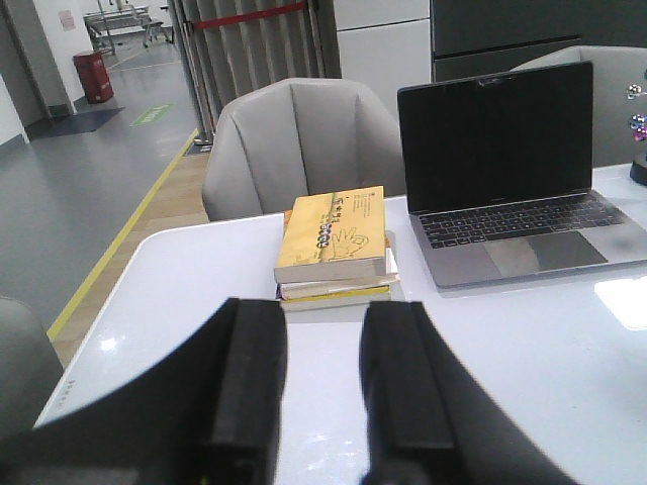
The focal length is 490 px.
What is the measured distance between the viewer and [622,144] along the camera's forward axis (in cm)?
104.4

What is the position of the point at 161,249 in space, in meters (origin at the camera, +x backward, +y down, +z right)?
(-0.862, 0.050, -0.283)

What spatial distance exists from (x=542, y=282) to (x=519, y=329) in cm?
9.9

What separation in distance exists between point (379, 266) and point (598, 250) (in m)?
0.30

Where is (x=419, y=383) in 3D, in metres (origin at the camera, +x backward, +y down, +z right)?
(-0.084, 0.028, 0.016)

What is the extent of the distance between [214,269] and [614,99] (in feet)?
2.91

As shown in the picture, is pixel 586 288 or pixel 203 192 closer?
pixel 586 288

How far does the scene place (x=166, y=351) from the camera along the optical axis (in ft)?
2.05

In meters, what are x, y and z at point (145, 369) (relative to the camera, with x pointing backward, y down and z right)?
(-0.603, 0.180, -0.217)

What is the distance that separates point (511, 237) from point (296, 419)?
0.41m

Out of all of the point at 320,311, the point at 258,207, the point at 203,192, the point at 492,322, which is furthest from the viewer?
the point at 258,207

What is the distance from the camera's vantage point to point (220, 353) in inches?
3.58

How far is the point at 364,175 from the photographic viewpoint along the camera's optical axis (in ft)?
3.79

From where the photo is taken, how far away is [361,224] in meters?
0.70

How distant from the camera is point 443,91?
766mm

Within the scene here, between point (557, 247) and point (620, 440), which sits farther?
point (557, 247)

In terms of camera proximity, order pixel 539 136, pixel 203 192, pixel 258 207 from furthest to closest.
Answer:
pixel 258 207, pixel 203 192, pixel 539 136

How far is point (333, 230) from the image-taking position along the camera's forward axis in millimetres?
700

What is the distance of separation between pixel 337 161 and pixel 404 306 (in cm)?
106.9

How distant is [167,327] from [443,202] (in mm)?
469

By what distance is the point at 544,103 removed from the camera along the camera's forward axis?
775mm

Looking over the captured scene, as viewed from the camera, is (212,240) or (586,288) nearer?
(586,288)

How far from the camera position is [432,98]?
76.9cm
